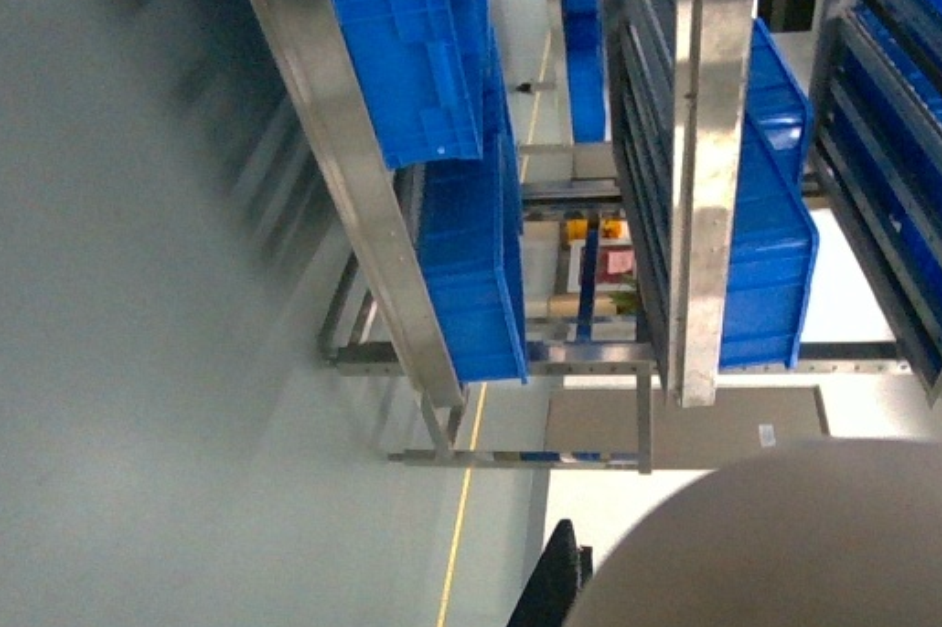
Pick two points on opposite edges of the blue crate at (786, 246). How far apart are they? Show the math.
Actual size ≈ 14.4 cm
Edge pixels: (732, 241), (817, 249)
Apparent size = √((817 - 732)² + (249 - 241)²) = 85 px
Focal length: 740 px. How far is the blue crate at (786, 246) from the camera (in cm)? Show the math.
Distance = focal length · actual size / apparent size = 740 · 14.4 / 85 = 125.4 cm
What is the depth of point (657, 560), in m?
0.09
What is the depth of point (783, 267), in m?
1.29
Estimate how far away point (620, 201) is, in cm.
212.3
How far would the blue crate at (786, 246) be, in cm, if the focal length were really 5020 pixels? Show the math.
Distance = focal length · actual size / apparent size = 5020 · 14.4 / 85 = 850.4 cm
